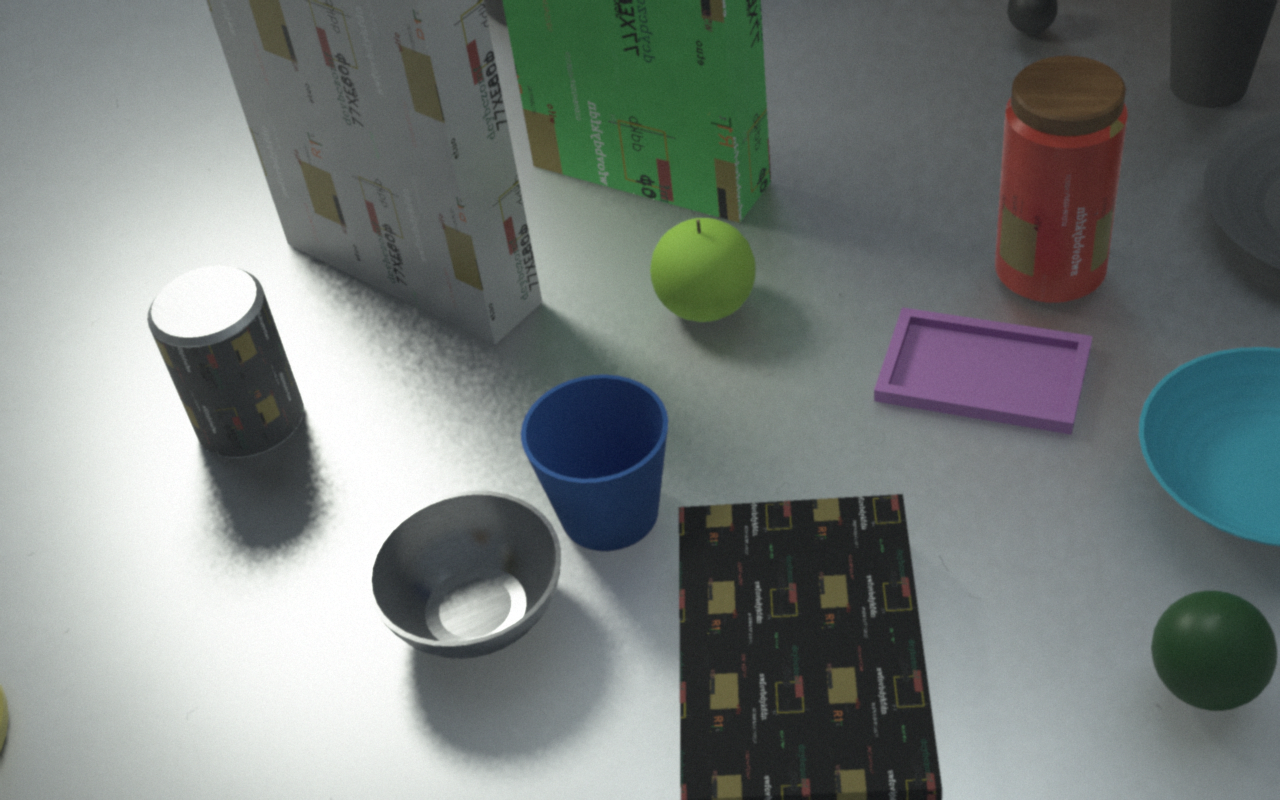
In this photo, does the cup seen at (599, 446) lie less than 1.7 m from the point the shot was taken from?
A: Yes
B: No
A

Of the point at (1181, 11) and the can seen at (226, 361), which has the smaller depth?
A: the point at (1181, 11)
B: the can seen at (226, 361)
B

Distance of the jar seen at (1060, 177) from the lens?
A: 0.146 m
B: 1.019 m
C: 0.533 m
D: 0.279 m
B

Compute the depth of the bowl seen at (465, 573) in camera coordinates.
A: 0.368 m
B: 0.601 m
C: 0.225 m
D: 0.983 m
D

